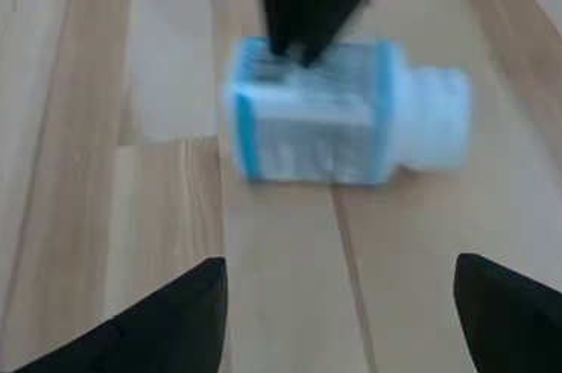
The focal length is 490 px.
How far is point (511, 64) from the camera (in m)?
0.24
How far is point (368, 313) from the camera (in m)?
0.17
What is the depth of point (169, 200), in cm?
19.7
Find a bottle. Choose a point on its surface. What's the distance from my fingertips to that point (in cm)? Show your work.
Where the fingertips would meet: at (340, 278), depth ≈ 11.0 cm
Bottle: at (353, 117), depth ≈ 17.1 cm
Ahead = object depth - fingertip depth = 17.1 - 11.0 = 6.1 cm
Right of the fingertips ≈ 1.0 cm
Down from the fingertips ≈ -4.5 cm
Straight-line distance = √(ahead² + right² + down²) = √(6.1² + 1.0² + (-4.5)²) = 7.6 cm
